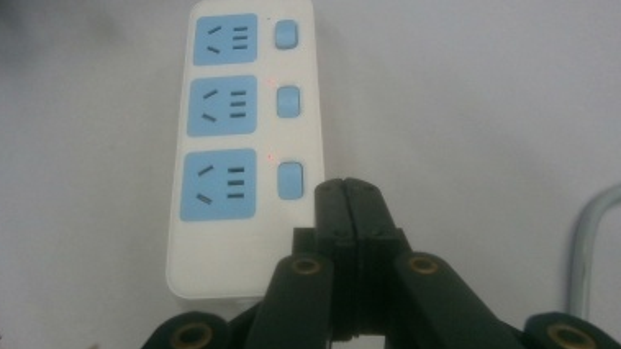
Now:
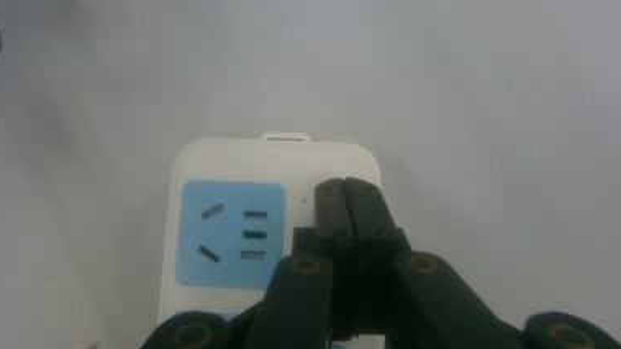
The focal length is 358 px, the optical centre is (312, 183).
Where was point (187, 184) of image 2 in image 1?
[199, 19]
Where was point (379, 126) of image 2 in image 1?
[318, 10]
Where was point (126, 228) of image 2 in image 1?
[157, 79]
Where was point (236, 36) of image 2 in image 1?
out of view
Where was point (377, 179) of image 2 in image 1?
[311, 6]
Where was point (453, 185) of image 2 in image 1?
[368, 36]
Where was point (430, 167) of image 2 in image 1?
[352, 28]
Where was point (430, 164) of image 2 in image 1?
[352, 26]
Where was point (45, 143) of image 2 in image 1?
[103, 39]
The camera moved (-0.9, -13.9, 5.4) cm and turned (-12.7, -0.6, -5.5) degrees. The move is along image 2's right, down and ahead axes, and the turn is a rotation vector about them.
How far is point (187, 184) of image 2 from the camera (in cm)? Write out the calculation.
In image 1: (199, 19)
Lens distortion: small
Corrected for the turn = (199, 19) rotated by (12.7, 0.6, 5.5) degrees = (210, -101)
Parallax in y = -101 - 184 = -285 px
Pixels from centre = -101 - 183 = -284 px
Depth = (focal length · move down - pixels from centre · move ahead) / parallax = (358 · (-13.9) - (-284) · 5.4) / (-285) = (-4976.2 - (-1533.6)) / (-285) = -3442.6 / (-285) = 12.1 cm
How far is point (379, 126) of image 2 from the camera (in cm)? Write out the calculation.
In image 1: (318, 10)
Lens distortion: small
Corrected for the turn = (318, 10) rotated by (12.7, 0.6, 5.5) degrees = (346, -100)
Parallax in y = -100 - 126 = -226 px
Pixels from centre = -100 - 183 = -283 px
Depth = (focal length · move down - pixels from centre · move ahead) / parallax = (358 · (-13.9) - (-283) · 5.4) / (-226) = (-4976.2 - (-1528.2)) / (-226) = -3448 / (-226) = 15.3 cm
